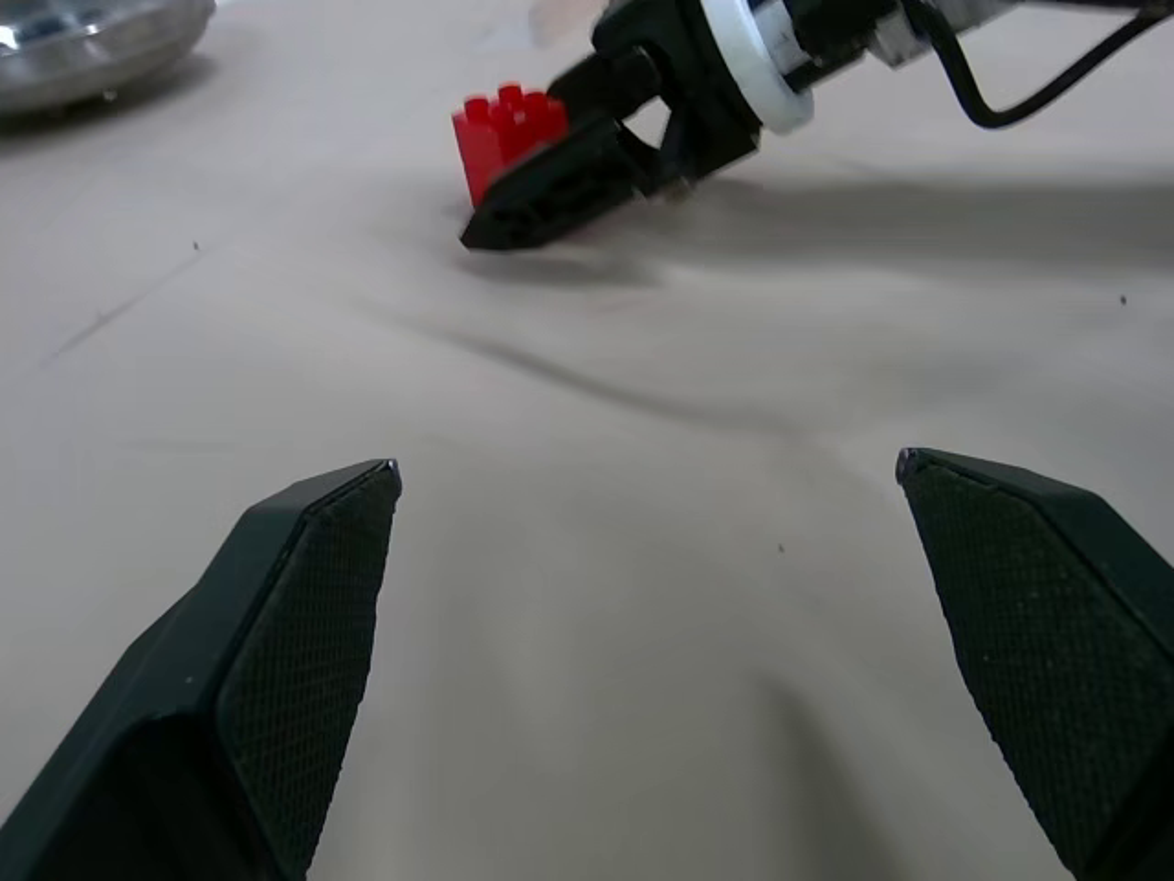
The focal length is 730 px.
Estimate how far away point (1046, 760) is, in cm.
7.0
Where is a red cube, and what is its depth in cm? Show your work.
Location: (503, 136)
Endpoints: (463, 159), (544, 93)
Apparent size = sqrt((544 - 463)**2 + (159 - 93)**2) = 104 px
Real size ~ 3.6 cm
Distance from the camera = focal length * real size / apparent size = 730 * 3.6 / 104 = 25.3 cm
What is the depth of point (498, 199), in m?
0.236
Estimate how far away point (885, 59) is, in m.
0.219
